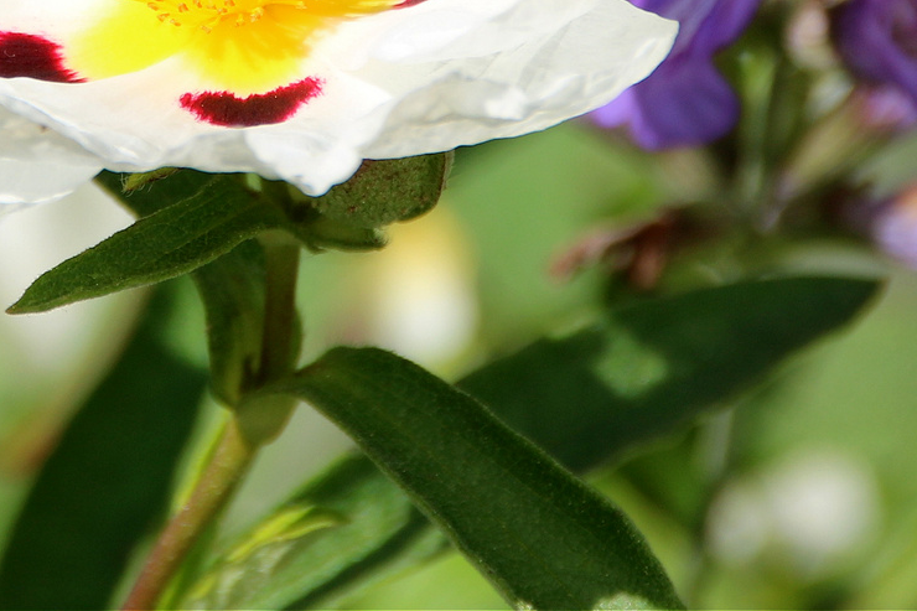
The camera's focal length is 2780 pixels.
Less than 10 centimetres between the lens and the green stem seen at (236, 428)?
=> No.
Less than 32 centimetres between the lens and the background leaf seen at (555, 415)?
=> Yes.
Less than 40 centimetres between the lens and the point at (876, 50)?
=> Yes.
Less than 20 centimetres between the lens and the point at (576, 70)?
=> Yes.
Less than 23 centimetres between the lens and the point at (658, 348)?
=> Yes.
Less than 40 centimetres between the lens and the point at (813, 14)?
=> Yes.
